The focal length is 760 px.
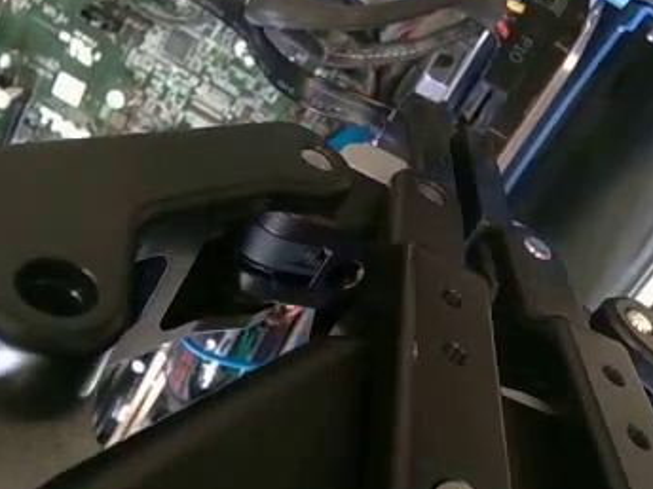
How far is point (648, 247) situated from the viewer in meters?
0.198

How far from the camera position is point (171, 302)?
4.18 inches

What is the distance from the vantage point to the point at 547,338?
10.0cm

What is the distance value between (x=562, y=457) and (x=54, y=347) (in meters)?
0.056

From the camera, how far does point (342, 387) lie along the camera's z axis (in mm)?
85

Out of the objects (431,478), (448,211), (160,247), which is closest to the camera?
(431,478)

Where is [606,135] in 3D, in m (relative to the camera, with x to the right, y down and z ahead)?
(0.113, -0.044, 0.291)

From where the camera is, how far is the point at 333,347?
0.295 ft

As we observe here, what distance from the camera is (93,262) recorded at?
0.079 meters

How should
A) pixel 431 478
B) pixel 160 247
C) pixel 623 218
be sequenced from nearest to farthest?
pixel 431 478 → pixel 160 247 → pixel 623 218

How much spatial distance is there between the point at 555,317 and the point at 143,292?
0.055 metres

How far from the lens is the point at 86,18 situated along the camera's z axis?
1.121 ft

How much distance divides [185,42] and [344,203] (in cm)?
24.6

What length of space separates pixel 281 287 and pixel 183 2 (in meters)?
0.253

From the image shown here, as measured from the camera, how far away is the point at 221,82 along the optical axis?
1.116 feet

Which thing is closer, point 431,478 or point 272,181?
point 431,478

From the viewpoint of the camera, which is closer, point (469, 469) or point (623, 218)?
point (469, 469)

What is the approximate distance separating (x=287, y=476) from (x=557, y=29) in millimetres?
144

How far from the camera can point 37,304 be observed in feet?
0.248

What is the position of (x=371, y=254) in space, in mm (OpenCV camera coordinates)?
(7, 1, 108)

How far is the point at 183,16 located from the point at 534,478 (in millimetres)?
293

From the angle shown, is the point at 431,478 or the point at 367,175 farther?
the point at 367,175

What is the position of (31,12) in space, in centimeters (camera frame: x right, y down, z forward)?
(-13.3, -10.6, 34.8)
